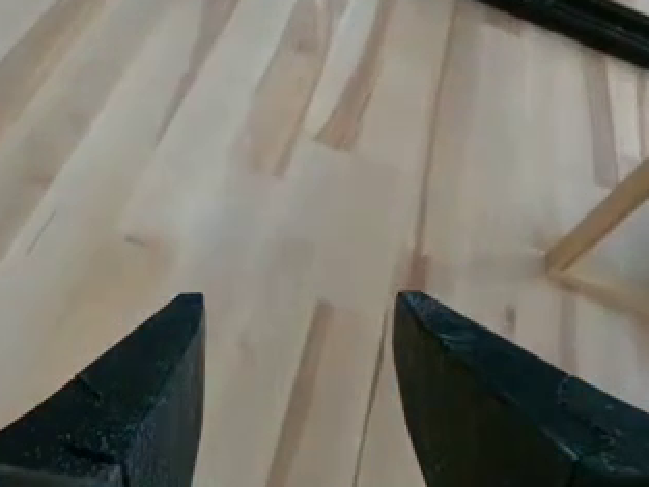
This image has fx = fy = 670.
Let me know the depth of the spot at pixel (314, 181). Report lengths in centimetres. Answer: 47.1 centimeters
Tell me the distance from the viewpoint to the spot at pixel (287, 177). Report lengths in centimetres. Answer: 46.3 centimeters
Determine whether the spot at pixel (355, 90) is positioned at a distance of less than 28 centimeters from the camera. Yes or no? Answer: no
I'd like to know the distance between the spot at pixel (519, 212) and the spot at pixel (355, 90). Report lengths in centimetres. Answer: 15.8 centimeters
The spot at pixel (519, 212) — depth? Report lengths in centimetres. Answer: 52.4 centimeters
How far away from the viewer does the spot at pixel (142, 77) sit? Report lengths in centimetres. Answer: 47.0 centimeters
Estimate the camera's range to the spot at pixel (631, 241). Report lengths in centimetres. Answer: 54.8 centimeters
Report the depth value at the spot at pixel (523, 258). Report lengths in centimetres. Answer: 49.8 centimeters
